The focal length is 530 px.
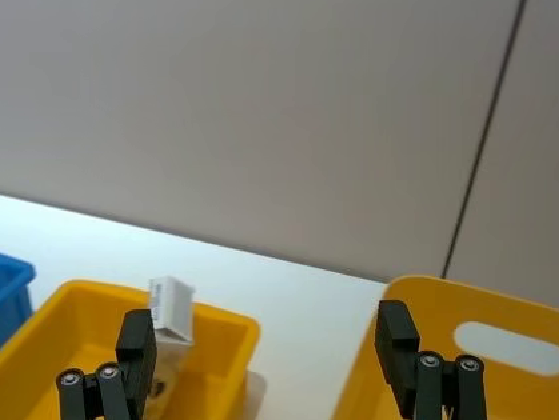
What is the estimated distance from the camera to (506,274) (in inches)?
22.19

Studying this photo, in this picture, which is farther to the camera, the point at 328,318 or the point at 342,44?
the point at 328,318

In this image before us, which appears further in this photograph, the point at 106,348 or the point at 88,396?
the point at 106,348

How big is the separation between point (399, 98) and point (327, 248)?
7.53 inches

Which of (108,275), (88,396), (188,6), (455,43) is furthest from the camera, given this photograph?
(108,275)

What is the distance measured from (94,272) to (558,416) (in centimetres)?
46.5

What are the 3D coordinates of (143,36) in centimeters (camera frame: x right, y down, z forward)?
(-13.8, -17.4, 53.1)

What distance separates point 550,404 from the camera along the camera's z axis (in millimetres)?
425

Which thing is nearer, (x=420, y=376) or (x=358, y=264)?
(x=420, y=376)

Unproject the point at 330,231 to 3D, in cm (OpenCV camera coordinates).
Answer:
(5.6, 2.5, 59.4)

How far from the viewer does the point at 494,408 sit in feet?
1.454

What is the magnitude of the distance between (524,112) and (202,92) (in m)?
0.304

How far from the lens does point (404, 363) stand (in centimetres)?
16.0

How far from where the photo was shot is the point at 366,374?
37.9cm

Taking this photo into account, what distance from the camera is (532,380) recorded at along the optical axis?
1.387 feet

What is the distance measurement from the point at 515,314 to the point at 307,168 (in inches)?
9.78

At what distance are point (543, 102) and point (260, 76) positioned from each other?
25.3 cm

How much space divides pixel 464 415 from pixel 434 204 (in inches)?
16.58

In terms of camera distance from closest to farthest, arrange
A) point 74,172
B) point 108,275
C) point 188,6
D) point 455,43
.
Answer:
point 455,43
point 188,6
point 108,275
point 74,172

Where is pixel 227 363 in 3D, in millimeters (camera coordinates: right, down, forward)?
(-45, 132, 441)

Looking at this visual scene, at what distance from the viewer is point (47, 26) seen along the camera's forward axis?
0.552m

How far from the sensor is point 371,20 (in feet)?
1.543

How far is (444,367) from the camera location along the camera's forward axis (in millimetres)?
155
